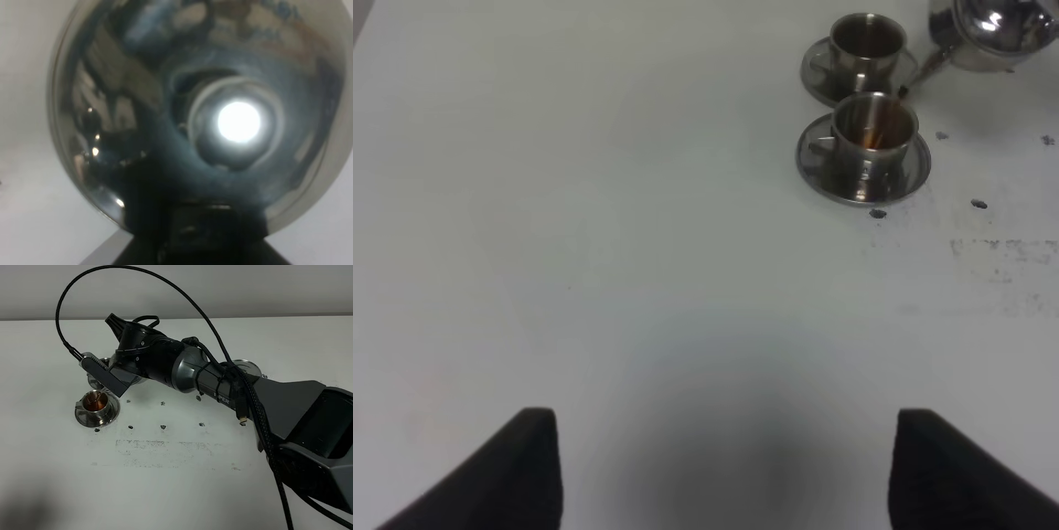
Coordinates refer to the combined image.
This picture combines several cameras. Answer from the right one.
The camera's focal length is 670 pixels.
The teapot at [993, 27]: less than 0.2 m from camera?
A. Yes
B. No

B.

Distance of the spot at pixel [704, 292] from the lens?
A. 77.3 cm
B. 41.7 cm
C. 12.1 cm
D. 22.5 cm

B.

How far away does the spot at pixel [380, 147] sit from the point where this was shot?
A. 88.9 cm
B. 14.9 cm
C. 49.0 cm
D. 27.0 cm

C.

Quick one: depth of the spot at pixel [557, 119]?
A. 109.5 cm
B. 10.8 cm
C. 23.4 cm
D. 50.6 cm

D.

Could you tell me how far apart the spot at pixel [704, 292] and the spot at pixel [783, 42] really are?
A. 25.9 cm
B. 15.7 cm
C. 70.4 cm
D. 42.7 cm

A.

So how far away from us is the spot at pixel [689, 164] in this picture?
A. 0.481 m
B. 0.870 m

A.

